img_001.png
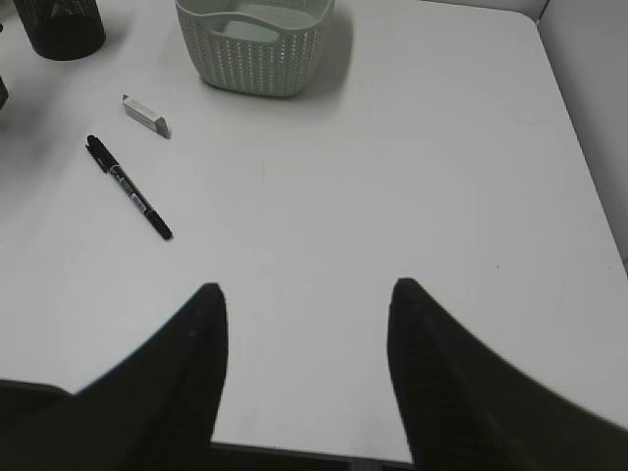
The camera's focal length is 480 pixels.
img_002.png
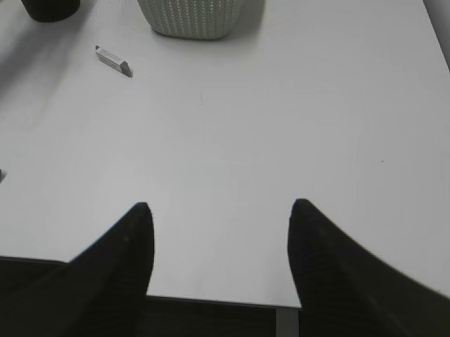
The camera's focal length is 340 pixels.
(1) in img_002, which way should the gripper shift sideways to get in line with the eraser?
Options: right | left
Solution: left
